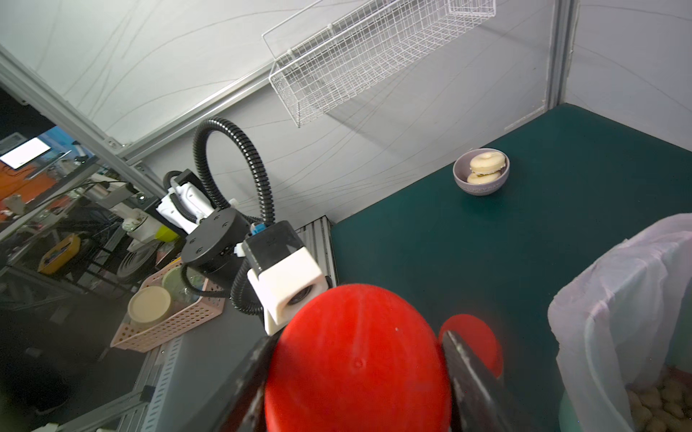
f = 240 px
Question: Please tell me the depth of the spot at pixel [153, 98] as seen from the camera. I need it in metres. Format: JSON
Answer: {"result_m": 0.515}

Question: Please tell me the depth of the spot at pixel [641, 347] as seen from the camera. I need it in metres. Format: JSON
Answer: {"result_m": 0.191}

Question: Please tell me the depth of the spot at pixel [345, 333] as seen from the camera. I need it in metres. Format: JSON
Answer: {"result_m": 0.087}

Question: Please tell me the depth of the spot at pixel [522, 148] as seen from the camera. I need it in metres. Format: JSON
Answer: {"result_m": 0.628}

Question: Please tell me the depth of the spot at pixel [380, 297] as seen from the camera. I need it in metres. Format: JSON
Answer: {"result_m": 0.099}

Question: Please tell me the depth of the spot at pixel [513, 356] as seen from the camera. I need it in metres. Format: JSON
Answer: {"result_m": 0.369}

